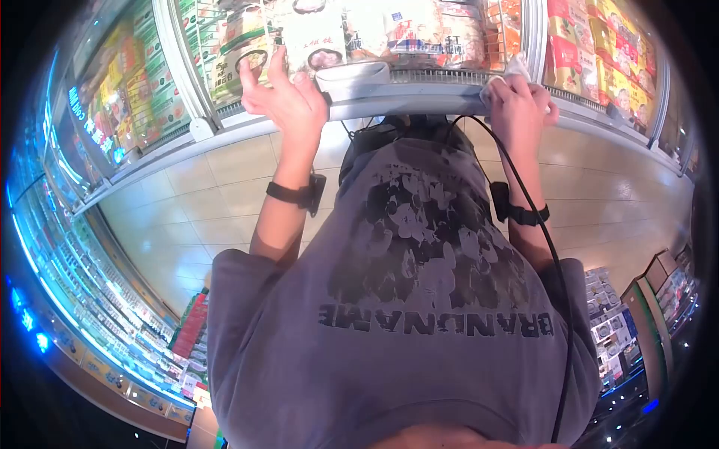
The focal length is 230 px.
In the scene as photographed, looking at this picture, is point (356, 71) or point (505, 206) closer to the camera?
point (356, 71)

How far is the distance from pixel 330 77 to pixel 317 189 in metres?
0.199

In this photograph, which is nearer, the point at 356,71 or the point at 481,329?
the point at 481,329

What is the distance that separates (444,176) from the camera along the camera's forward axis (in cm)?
39.3

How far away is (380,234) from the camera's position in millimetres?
261

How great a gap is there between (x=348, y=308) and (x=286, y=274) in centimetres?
10.9

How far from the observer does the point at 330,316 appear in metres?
0.192

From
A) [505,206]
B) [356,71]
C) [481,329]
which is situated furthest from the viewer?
[505,206]

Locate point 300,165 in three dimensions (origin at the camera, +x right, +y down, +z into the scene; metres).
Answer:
(-0.087, -0.094, 0.338)

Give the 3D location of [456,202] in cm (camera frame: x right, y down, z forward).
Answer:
(15.0, -3.7, 32.7)

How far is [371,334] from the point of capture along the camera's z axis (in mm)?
174

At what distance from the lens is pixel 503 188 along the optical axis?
0.328 metres

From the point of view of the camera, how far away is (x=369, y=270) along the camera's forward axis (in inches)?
8.77

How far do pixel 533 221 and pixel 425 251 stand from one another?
0.194m

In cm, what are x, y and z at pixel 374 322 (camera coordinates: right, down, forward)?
(1.4, 8.0, 18.2)

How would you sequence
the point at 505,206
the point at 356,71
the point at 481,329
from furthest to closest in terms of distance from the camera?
the point at 505,206, the point at 356,71, the point at 481,329

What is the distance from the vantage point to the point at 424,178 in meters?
0.379

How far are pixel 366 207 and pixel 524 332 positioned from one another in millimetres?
240

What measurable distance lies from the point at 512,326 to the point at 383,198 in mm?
229

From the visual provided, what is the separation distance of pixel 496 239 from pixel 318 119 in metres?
0.300

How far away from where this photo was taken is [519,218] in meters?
0.291

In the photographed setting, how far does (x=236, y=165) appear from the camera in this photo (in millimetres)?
1697
